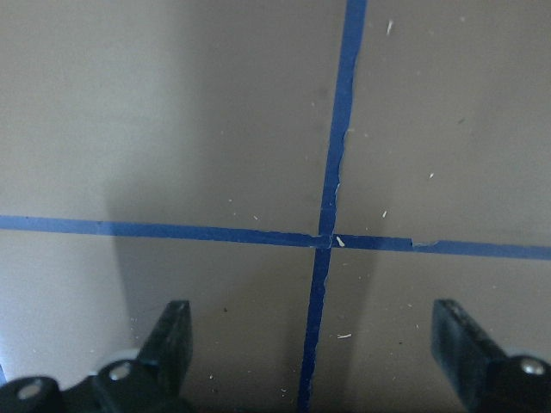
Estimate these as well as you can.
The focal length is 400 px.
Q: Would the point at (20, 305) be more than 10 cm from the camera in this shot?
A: Yes
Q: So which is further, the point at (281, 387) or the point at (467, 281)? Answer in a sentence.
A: The point at (281, 387) is further.
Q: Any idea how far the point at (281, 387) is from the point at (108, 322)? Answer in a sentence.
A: I get 13.6 cm.
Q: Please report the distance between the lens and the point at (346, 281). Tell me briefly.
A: About 26.4 cm from the camera.
